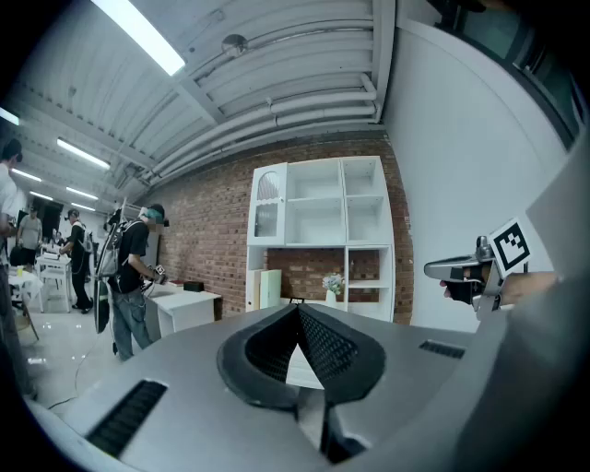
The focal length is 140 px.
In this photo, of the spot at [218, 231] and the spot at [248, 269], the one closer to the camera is the spot at [248, 269].
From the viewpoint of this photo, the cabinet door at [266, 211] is 1.01 m away.
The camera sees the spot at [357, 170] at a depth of 1.03 m.
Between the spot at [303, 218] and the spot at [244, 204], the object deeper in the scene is the spot at [244, 204].
